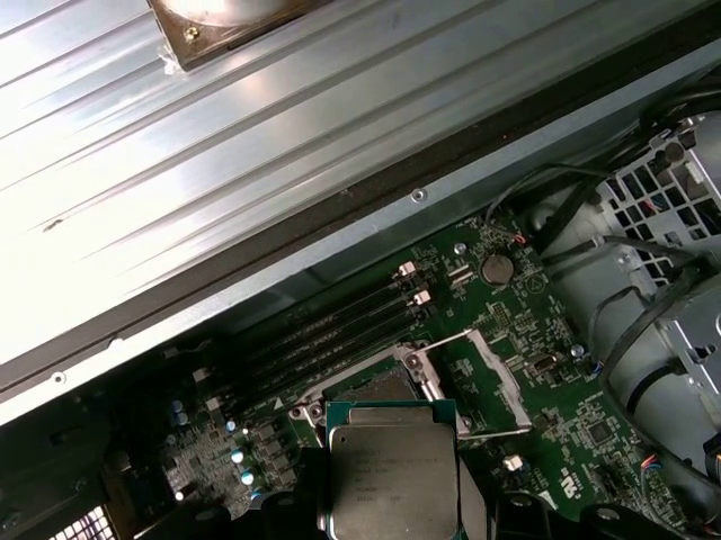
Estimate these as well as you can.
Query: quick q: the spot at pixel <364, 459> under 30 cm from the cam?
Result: yep
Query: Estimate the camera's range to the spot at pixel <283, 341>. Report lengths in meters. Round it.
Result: 0.30 m
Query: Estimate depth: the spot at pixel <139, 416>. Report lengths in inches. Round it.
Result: 12 in
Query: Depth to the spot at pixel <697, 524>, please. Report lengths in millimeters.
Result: 278 mm
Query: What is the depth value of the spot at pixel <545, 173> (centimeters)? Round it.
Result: 29 cm
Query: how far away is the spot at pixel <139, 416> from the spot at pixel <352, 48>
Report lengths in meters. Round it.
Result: 0.31 m
